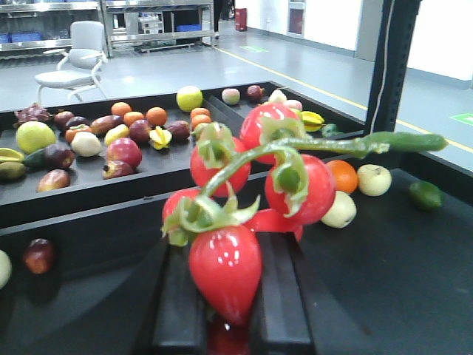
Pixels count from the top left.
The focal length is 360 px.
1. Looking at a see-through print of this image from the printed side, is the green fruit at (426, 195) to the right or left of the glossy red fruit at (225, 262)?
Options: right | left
right
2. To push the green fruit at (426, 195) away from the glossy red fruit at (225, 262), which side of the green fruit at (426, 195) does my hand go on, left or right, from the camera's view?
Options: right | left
left
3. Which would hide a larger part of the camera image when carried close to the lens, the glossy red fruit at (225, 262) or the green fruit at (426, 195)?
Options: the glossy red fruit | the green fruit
the green fruit
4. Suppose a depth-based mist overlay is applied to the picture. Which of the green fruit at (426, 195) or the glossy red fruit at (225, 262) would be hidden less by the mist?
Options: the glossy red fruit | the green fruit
the glossy red fruit
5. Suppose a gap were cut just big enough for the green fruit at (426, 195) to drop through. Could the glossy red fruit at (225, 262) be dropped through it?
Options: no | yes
yes
